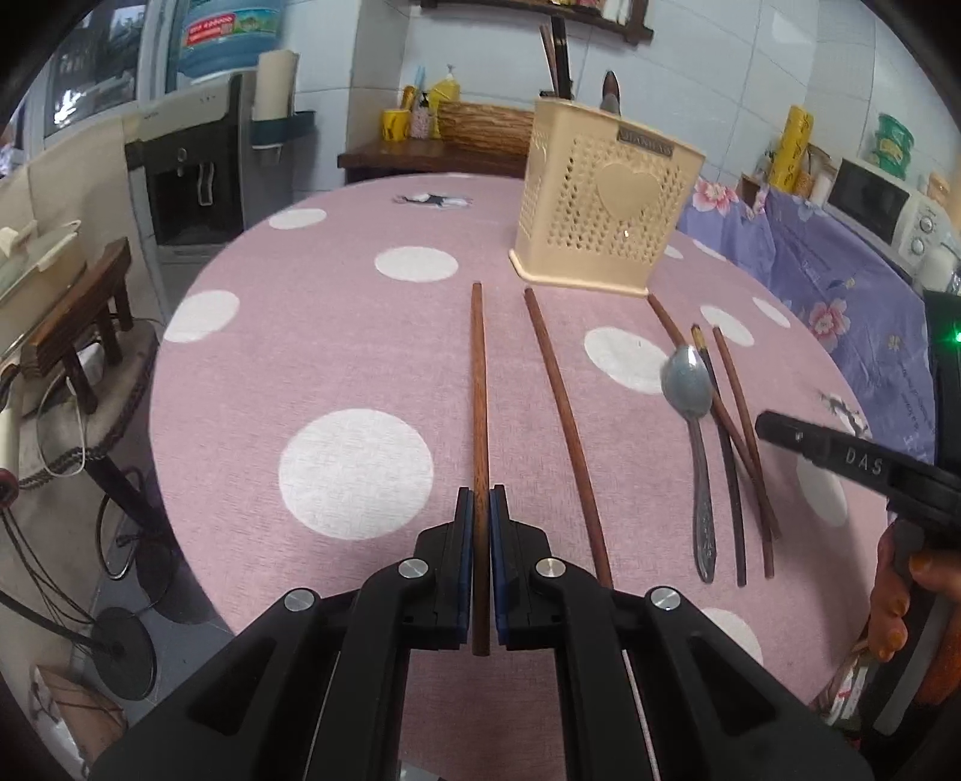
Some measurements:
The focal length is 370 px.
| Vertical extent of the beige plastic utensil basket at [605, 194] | 5.7 in |
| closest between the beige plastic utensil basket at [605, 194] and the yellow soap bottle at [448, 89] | The beige plastic utensil basket |
